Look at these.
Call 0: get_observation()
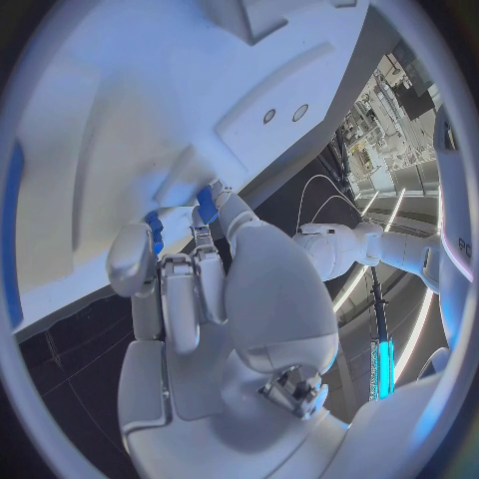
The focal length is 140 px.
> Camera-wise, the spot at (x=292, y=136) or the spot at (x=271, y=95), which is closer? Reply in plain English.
Should be the spot at (x=271, y=95).
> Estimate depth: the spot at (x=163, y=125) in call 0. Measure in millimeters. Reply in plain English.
Estimated at 55mm.
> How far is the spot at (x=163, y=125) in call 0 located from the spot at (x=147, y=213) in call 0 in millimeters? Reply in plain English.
About 74mm, straight-line.
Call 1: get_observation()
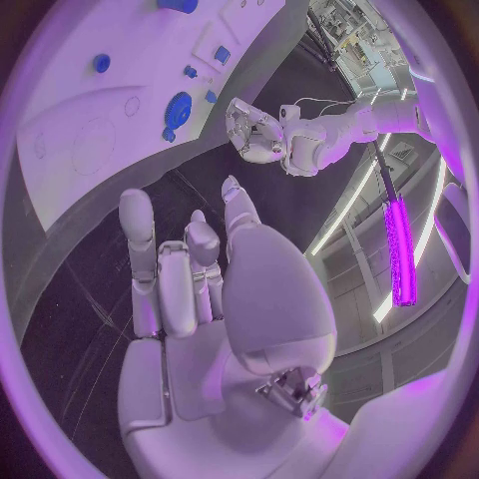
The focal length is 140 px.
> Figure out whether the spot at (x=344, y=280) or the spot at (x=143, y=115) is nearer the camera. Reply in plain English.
That's the spot at (x=143, y=115).
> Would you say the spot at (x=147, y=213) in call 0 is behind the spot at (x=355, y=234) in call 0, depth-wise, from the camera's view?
nope
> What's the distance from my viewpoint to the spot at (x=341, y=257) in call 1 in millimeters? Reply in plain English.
Close to 2328mm.
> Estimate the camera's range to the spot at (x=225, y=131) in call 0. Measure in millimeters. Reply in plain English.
The depth is 83mm.
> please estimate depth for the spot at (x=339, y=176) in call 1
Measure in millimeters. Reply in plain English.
Estimated at 1032mm.
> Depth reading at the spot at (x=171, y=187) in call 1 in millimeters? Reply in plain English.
Roughly 735mm.
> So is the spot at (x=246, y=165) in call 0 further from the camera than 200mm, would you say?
nope
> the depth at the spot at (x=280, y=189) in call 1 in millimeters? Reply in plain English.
Roughly 1039mm from the viewpoint.
